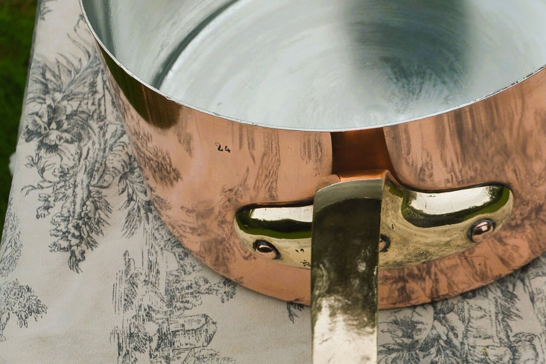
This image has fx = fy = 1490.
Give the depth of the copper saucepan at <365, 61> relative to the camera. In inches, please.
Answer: Looks like 29.1 inches.
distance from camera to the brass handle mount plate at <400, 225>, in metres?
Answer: The brass handle mount plate at <400, 225> sits about 0.583 metres away.
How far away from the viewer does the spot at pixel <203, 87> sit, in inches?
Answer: 29.4 inches, roughly.
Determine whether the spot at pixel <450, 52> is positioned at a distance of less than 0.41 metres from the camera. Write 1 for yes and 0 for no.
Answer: 0
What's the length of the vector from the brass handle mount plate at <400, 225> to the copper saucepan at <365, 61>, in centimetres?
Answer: Just about 17.5 centimetres.
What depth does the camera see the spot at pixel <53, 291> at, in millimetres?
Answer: 682 millimetres or so.
